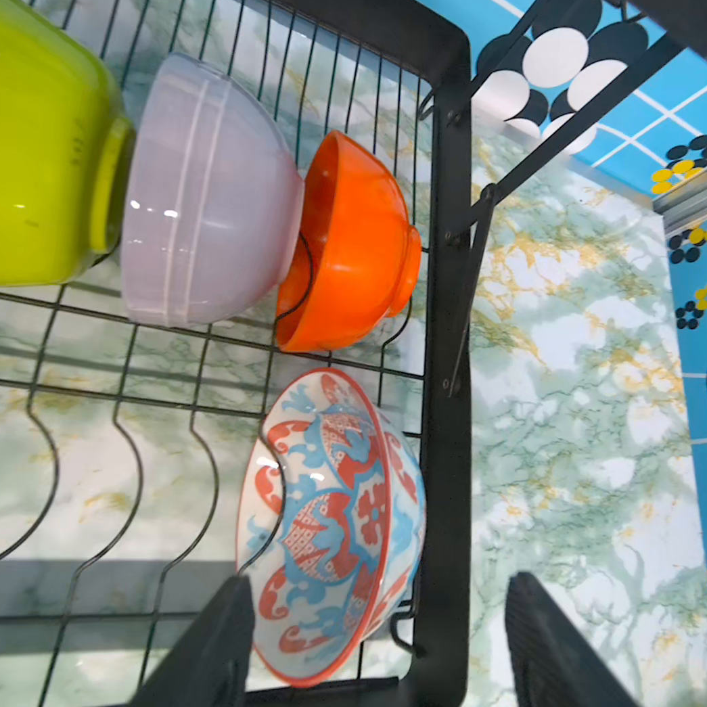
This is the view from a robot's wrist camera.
left/right distance from the fingertips to the bowl near (213,210)
Roughly is fine. Tell me briefly.
It's 0.06 m left.
Gripper-frame vertical error to the bowl near (213,210)? Roughly is fine. Tell me briefly.
A correction of 0.05 m up.
What distance along the pointing axis separates the jaws from the bowl near (213,210)? Roughly is fine. Tell me briefly.
Still 0.12 m.
